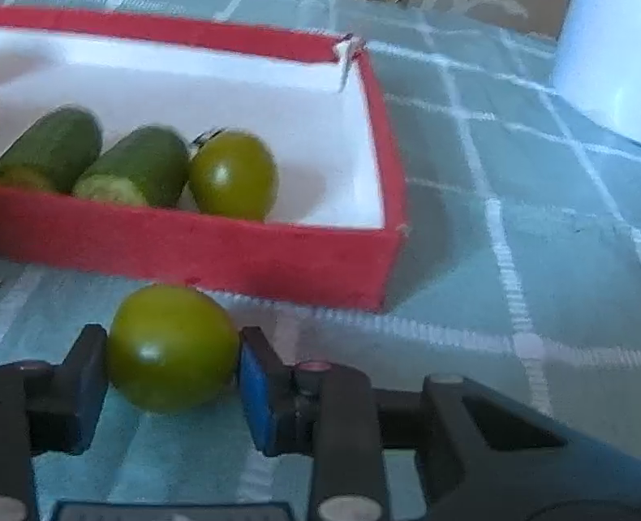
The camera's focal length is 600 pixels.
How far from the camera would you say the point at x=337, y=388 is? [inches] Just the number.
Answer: 4
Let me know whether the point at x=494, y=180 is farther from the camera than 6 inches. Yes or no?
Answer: Yes
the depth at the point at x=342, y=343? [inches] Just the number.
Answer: 8
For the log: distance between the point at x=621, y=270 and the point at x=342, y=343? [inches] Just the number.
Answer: 6
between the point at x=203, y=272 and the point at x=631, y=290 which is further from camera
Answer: point at x=631, y=290
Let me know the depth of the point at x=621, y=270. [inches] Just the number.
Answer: 11
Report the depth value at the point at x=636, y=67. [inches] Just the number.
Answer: 16
